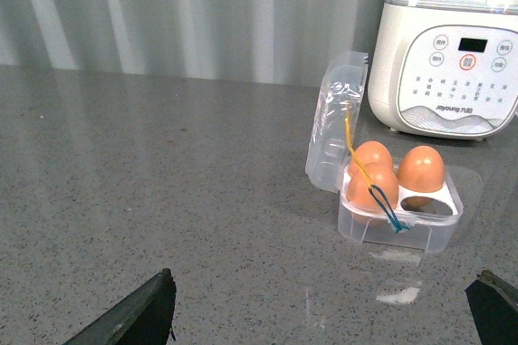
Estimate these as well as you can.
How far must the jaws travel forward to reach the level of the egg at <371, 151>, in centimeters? 22.9 centimeters
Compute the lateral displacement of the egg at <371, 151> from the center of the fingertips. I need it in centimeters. right 6.6 centimeters
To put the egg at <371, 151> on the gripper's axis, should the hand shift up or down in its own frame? down
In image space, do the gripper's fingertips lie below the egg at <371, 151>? yes
